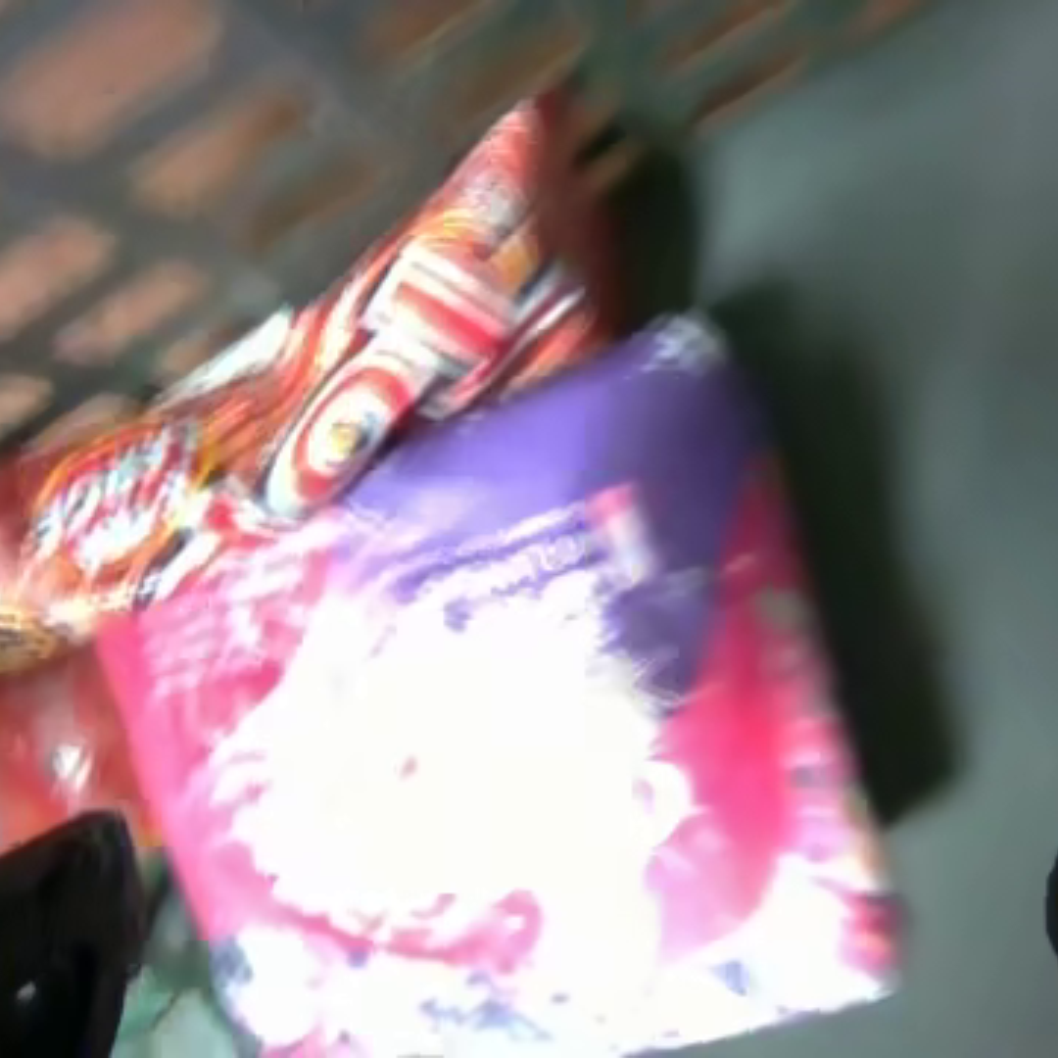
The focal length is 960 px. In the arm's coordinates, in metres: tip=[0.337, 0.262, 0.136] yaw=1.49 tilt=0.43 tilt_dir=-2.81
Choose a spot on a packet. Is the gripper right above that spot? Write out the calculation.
Packet: at (489, 745)
Where the gripper would land: (678, 655)
Gap right in the picture: about -0.027 m
Gap up in the picture: about -0.006 m
Picture right, in the arm's axes = (cos(yaw), sin(yaw)) = (cos(1.49), sin(1.49)) = (0.081, 0.997)
Picture up, in the arm's axes = (-sin(yaw), cos(yaw)) = (-0.997, 0.081)
Move = gap right * picture right + gap up * picture up = -0.027 * (0.081, 0.997) + (-0.006) * (-0.997, 0.081) = (0.004, -0.027) m
Goal = tip + move = (0.337, 0.262) + (0.004, -0.027) = (0.341, 0.235) m
Distance to move = sqrt(0.004^2 + (-0.027)^2) = 0.027 m
Lined up (within 0.02 m)? 0.027 >= 0.02, so no
